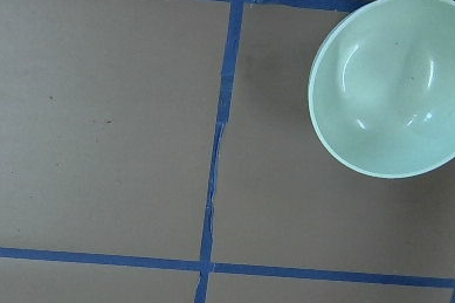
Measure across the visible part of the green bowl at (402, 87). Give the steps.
Physical size ≈ 13.1 cm
Edges: (376, 2), (431, 168)
Size in pixels = sqrt((431 - 376)^2 + (168 - 2)^2) = 175 px
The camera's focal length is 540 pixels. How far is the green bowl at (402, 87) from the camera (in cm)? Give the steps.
Depth = focal length * physical size / size in pixels = 540 * 13.1 / 175 = 40.4 cm
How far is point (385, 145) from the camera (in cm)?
42.7
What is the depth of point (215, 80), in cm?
43.9
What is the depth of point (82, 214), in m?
0.477
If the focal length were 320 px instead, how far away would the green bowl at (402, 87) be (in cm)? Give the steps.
Depth = focal length * physical size / size in pixels = 320 * 13.1 / 175 = 24.0 cm
